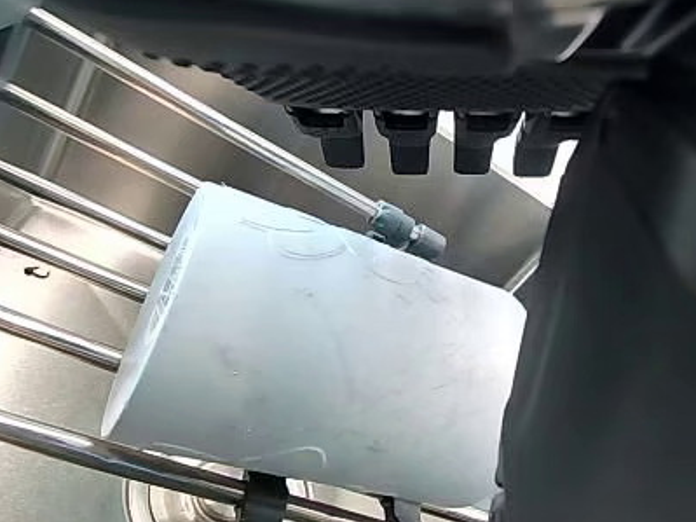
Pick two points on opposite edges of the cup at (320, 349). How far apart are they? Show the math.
True size: about 7.4 cm
Opposite edges: (294, 476), (346, 229)
Apparent size = sqrt((346 - 294)^2 + (476 - 229)^2) = 252 px
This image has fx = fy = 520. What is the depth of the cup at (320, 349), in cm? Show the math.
Distance = focal length * true size / apparent size = 520 * 7.4 / 252 = 15.3 cm
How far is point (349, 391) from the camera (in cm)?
14.9
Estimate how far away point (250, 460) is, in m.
0.148
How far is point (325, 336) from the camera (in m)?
0.147
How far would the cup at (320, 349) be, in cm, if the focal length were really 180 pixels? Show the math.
Distance = focal length * true size / apparent size = 180 * 7.4 / 252 = 5.3 cm
